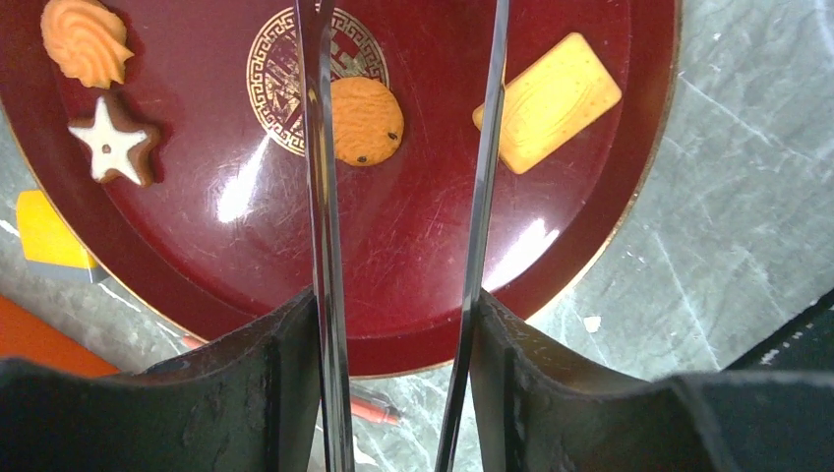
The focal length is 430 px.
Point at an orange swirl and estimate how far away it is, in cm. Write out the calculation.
Position in the image: (85, 31)
Edges: (44, 44), (124, 44)
Span in pixels = 124 − 44 = 80 px
True span ≈ 3.7 cm
Distance = focal length × true span / span in pixels = 430 × 3.7 / 80 = 19.9 cm
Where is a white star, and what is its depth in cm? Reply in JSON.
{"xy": [111, 143], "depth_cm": 21.4}
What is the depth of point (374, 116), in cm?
19.6
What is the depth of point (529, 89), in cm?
18.2
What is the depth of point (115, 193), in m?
0.236
